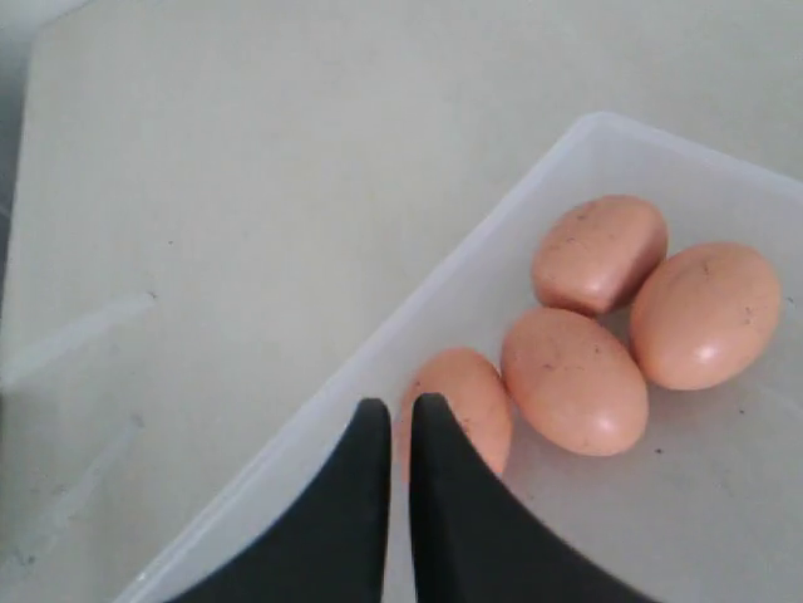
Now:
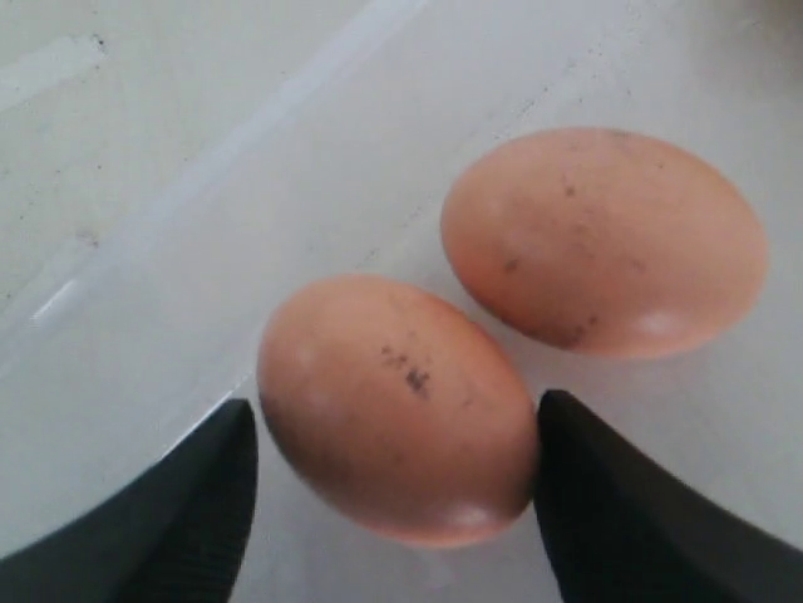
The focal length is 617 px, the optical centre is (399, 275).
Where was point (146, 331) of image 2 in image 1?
[181, 495]
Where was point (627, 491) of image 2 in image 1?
on the gripper
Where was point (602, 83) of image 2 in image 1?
[431, 346]
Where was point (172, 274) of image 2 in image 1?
[197, 460]
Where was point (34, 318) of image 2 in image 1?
[118, 489]
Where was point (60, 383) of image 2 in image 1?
[131, 529]
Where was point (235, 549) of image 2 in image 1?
on the gripper
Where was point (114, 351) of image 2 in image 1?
[163, 508]
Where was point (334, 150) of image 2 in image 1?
[291, 383]
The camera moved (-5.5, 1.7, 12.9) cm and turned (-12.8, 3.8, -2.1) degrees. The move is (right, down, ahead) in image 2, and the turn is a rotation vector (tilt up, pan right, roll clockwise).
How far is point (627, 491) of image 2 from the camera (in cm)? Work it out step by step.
In image 1: it moves with the camera, so can't triangulate
Depth by eye ~ 8.4 cm
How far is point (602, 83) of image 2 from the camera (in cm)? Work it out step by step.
In image 1: (431, 346)
Lens distortion: small
Without the rotation = (431, 346) rotated by (12.8, -3.8, 2.1) degrees = (390, 208)
Parallax in x = 390 - 602 = -212 px
Pixels from centre = 390 - 399 = -9 px
Depth = (focal length * move right - pixels from centre * move ahead) / parallax = (617 * (-5.5) - (-9) * 12.9) / (-212) = (-3393.5 - (-116.1)) / (-212) = -3277.4 / (-212) = 15.5 cm
